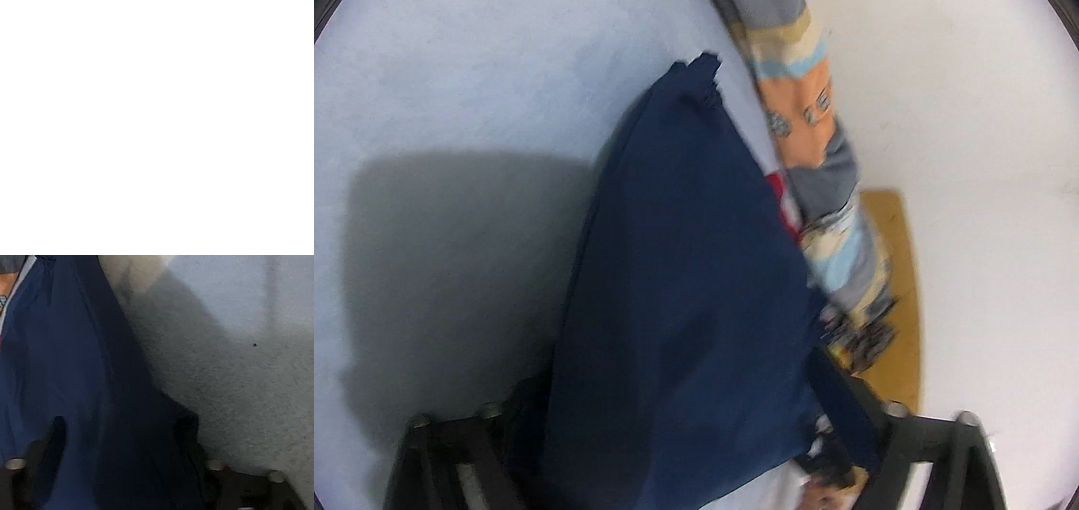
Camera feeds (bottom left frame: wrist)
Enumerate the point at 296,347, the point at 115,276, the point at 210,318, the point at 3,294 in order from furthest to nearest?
the point at 3,294
the point at 115,276
the point at 210,318
the point at 296,347

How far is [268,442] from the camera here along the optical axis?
7.2 cm

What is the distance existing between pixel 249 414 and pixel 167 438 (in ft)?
0.11

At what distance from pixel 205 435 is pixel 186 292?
62mm

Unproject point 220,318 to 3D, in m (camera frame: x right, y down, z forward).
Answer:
(0.026, -0.025, 0.085)

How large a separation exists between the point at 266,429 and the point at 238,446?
0.49 inches

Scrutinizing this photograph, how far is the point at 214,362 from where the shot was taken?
0.289 feet

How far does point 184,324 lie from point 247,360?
0.108ft

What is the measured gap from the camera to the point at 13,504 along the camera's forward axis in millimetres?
50

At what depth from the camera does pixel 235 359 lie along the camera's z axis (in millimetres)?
82

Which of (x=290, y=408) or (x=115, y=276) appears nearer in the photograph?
(x=290, y=408)

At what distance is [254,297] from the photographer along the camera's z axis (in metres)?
0.07

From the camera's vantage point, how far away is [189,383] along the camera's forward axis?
0.10 m

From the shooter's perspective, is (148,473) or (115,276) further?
(115,276)

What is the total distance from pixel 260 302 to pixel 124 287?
3.26 inches

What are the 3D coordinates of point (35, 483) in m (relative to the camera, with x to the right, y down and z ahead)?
(-0.041, 0.038, 0.065)

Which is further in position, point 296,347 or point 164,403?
point 164,403

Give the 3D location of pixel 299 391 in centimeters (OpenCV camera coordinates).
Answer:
(5.0, 0.4, 6.6)

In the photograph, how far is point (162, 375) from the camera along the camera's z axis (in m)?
0.10

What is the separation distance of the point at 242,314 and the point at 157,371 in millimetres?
49

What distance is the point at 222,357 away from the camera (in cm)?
8.6

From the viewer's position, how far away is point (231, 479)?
6.8cm

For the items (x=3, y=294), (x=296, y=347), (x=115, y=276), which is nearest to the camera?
(x=296, y=347)
